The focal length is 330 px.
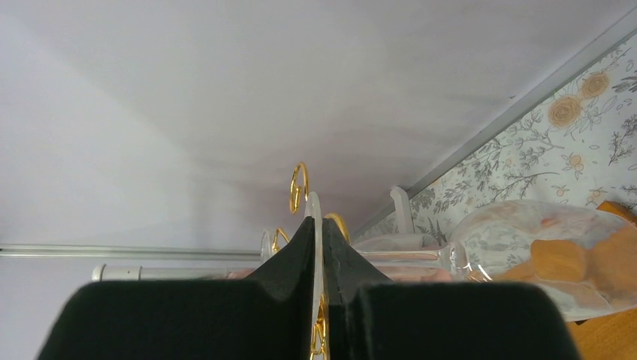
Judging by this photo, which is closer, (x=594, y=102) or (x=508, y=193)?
(x=594, y=102)

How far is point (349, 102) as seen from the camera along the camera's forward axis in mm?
461

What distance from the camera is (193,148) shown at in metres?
0.538

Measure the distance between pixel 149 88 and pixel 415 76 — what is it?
34.6cm

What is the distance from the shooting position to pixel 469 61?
40.9 centimetres

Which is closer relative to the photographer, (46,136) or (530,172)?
(530,172)

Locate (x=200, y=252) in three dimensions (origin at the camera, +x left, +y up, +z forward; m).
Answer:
(0.383, -0.217, 1.023)

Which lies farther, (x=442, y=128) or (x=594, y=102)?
(x=442, y=128)

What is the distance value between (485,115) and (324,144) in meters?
0.260

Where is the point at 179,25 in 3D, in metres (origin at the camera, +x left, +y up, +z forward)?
(0.150, 0.168, 0.340)

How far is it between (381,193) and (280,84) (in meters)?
0.399

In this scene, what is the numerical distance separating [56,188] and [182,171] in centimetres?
26.3

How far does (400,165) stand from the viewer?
63.5cm

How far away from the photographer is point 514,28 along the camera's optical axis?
0.369m

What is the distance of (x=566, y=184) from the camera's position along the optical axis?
0.392 m

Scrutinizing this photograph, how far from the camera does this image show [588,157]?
0.370 meters

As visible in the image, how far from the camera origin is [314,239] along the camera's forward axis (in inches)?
4.39

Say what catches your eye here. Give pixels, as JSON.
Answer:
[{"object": "bowl", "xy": [526, 240]}]
